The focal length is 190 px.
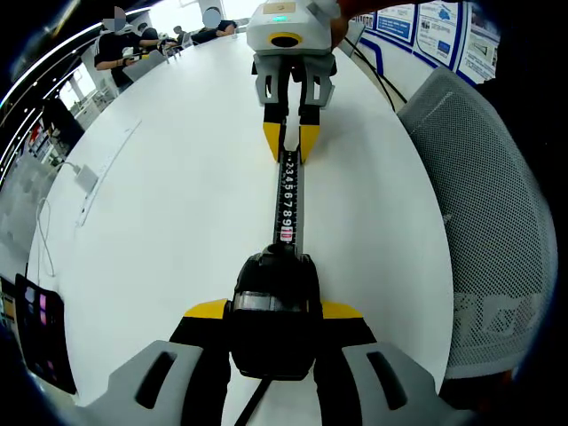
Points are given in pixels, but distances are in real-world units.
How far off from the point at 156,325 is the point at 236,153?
0.762 ft

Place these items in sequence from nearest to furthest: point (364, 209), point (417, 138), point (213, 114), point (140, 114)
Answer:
point (364, 209) < point (417, 138) < point (213, 114) < point (140, 114)

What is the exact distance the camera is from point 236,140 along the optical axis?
0.253 metres

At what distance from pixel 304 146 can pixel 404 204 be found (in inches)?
5.49

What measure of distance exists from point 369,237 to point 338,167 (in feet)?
0.311

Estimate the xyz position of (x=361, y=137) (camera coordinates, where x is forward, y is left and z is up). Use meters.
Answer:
(0.243, -0.124, 0.118)

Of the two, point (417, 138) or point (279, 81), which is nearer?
point (279, 81)

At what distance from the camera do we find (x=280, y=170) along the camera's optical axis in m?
0.212

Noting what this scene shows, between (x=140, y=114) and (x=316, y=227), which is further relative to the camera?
(x=140, y=114)

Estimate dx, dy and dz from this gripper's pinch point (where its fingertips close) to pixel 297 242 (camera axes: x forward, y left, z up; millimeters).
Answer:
(62, -15, 33)

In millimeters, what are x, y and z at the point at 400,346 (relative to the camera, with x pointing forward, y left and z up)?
(127, -125, -134)

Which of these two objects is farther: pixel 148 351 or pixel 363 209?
pixel 363 209

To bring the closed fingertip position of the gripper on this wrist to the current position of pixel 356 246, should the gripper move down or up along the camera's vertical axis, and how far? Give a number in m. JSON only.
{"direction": "up", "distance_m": 0.028}

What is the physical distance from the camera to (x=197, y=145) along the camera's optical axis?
25.6cm

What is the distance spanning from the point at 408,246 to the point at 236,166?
228 mm

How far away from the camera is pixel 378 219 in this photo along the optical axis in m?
0.187

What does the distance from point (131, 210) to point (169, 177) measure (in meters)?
0.076

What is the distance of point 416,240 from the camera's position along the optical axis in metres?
0.171

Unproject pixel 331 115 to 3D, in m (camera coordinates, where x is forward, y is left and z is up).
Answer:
(0.269, -0.087, 0.166)

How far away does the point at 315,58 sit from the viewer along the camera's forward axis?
0.469 ft

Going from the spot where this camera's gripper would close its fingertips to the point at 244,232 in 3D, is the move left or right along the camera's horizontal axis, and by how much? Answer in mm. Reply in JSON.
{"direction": "left", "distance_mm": 39}

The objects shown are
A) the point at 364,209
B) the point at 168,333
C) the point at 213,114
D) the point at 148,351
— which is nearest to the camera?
the point at 148,351

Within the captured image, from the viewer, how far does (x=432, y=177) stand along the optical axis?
0.711ft

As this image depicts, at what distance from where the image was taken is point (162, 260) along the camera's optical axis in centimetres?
17.5

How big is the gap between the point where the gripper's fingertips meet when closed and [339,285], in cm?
7.2

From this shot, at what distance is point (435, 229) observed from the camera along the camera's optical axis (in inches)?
6.82

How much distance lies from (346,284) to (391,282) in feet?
0.166
